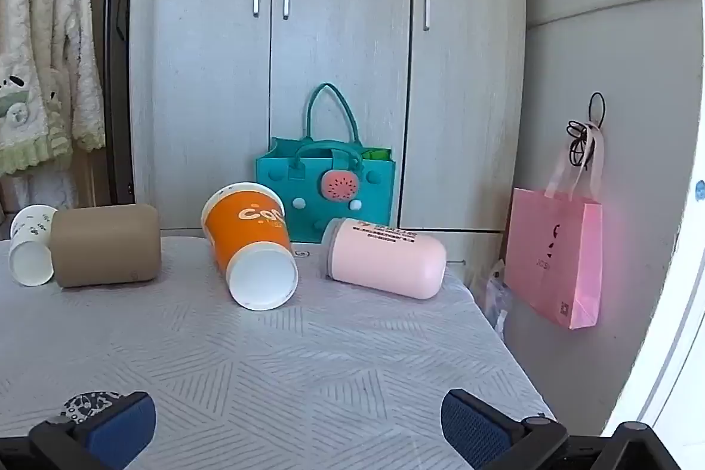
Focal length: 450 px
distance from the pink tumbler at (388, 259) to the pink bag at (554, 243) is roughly 0.658 m
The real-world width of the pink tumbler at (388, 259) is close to 0.057 m.
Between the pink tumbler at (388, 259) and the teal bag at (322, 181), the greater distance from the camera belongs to the teal bag.
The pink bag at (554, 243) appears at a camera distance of 0.839 m.
